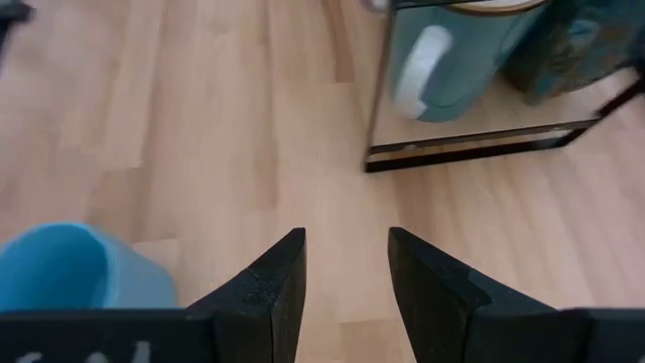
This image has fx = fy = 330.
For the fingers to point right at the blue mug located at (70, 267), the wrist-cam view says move down.
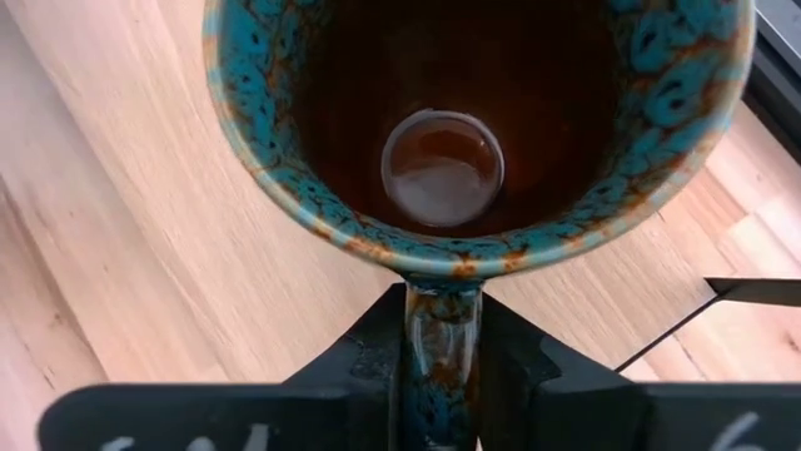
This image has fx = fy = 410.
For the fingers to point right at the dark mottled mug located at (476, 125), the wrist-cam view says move up.
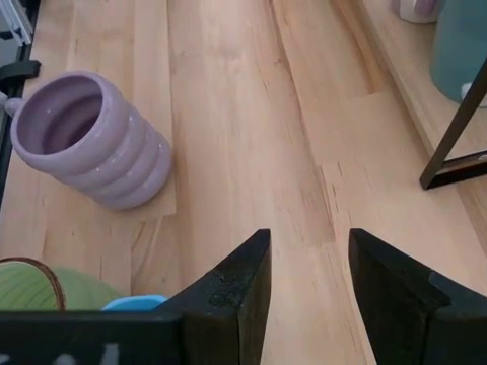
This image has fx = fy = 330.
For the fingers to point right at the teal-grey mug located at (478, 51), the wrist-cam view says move up.
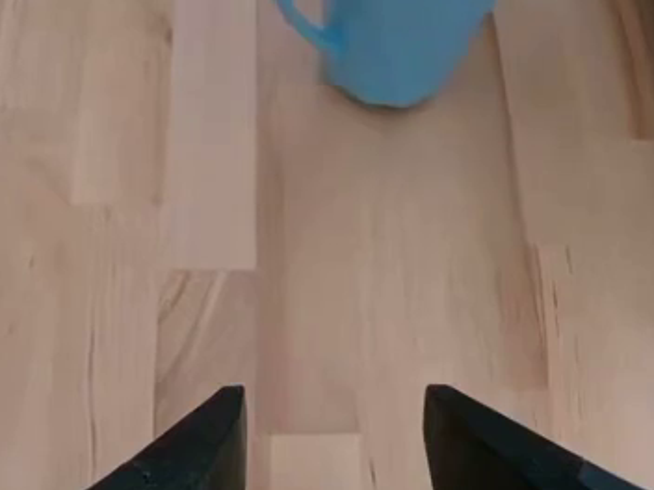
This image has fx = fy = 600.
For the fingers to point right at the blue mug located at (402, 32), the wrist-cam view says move up.
